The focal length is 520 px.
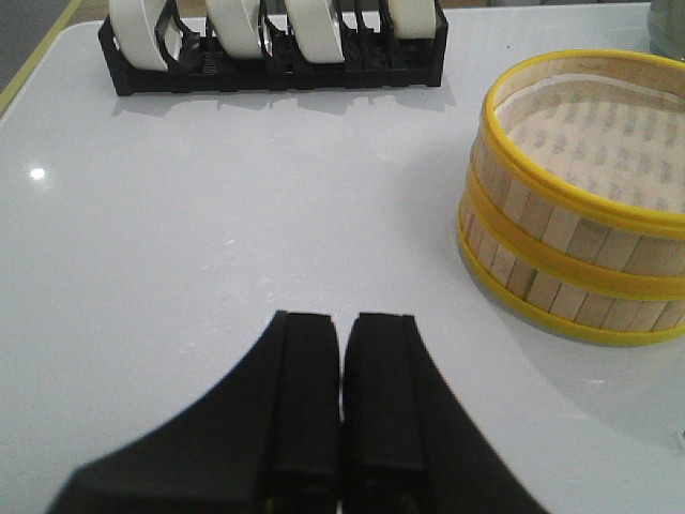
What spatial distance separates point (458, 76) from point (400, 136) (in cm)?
15.8

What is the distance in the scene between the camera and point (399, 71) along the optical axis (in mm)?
651

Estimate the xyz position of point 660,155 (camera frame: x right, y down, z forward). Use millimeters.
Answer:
(248, -61, 414)

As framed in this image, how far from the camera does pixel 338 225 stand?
1.613ft

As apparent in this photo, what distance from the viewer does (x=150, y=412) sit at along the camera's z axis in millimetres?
361

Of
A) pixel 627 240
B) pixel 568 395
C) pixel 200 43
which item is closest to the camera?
pixel 627 240

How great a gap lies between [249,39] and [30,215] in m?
0.311

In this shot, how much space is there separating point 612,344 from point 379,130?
1.084 ft

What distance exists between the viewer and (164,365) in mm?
387

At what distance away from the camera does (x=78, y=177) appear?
542 mm

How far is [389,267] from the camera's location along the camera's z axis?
45.4cm

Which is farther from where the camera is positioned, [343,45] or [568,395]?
[343,45]

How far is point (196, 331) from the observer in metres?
0.408

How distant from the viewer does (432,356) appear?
1.287 ft

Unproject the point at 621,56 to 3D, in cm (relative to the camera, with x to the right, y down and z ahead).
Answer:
(24.0, -15.3, 45.7)

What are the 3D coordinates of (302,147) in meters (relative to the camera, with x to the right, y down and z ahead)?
(-0.045, -0.095, 0.579)

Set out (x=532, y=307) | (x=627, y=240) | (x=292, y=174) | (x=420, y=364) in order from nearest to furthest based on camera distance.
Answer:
(x=420, y=364) → (x=627, y=240) → (x=532, y=307) → (x=292, y=174)

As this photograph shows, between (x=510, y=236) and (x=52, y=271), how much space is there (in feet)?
1.235

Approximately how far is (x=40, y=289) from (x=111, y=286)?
0.189 ft

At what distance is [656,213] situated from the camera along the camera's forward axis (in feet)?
1.028

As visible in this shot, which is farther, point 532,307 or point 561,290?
point 532,307

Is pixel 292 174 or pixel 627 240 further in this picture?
pixel 292 174

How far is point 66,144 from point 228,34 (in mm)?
221
